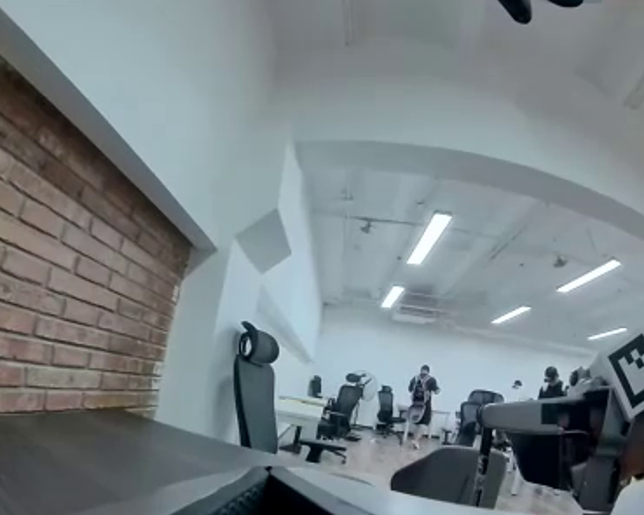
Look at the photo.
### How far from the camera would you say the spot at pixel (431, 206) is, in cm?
About 335.5 cm.

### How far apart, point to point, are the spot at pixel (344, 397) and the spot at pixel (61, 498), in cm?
About 343.5 cm.

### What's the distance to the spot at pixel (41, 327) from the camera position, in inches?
About 14.8 in.

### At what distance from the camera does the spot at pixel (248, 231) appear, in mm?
About 1119 mm.

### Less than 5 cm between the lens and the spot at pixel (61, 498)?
No.

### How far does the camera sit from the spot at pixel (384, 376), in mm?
About 4591 mm.

